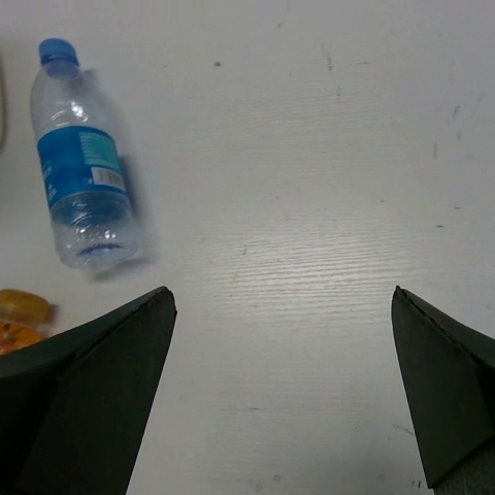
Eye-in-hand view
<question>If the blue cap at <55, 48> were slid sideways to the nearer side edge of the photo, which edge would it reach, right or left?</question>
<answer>Left.</answer>
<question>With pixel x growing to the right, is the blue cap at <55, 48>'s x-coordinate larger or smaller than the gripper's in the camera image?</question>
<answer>Smaller.</answer>
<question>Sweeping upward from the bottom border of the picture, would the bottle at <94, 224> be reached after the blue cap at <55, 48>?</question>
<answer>No.</answer>
